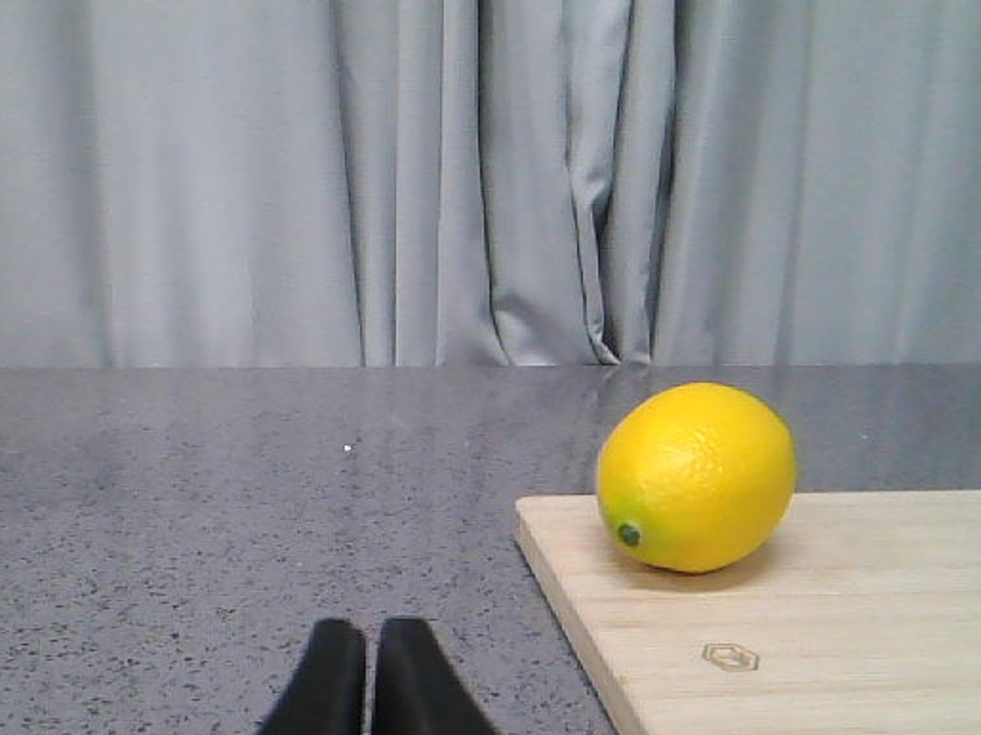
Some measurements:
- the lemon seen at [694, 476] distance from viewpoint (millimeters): 328
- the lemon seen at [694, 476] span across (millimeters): 71
